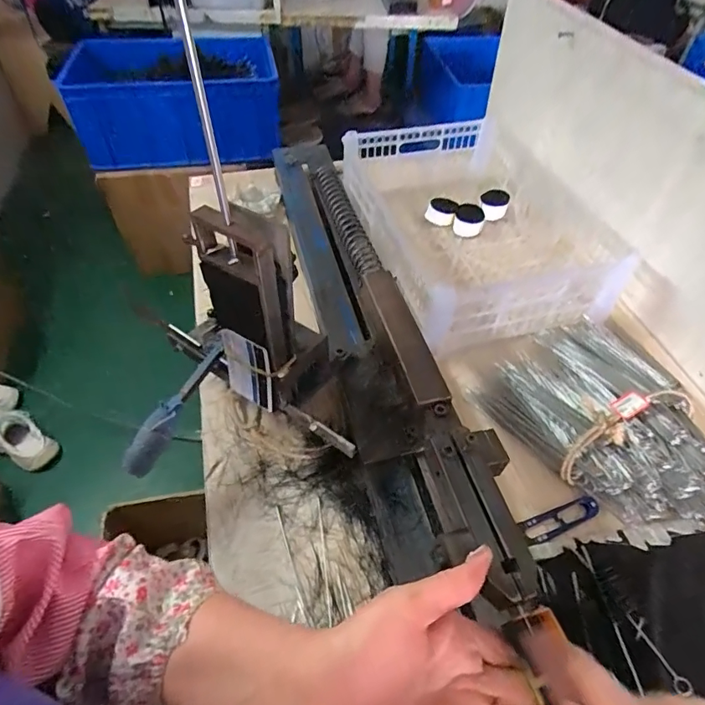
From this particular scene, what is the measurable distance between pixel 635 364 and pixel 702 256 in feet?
0.458

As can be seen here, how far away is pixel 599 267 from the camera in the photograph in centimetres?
57.8

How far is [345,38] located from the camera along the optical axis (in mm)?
1937

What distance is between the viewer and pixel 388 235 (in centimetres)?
69.2

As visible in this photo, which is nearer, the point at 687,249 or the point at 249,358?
the point at 249,358

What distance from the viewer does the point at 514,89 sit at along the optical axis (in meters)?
0.748

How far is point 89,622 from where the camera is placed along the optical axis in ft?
0.894

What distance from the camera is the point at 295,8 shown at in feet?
4.723

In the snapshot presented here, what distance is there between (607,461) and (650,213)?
1.037 ft

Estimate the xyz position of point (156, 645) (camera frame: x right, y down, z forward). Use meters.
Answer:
(-0.114, 0.169, 0.270)

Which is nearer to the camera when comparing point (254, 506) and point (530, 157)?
point (254, 506)

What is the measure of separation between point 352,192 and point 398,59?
1.687m

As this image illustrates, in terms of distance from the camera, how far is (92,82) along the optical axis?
1.177 meters

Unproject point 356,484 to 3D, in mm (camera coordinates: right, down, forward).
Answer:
(4, 135, 478)

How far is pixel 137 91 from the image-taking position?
122.1cm

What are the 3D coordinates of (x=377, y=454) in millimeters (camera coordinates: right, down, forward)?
(24, 97, 447)

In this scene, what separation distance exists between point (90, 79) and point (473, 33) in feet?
4.588

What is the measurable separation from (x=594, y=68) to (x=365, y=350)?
494 mm

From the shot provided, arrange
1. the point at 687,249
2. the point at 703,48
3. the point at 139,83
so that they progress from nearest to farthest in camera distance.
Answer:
the point at 687,249
the point at 139,83
the point at 703,48

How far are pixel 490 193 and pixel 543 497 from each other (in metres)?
0.507

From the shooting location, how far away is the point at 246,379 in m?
0.453

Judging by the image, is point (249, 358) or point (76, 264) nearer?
point (249, 358)

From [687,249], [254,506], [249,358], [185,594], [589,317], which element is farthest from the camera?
[589,317]
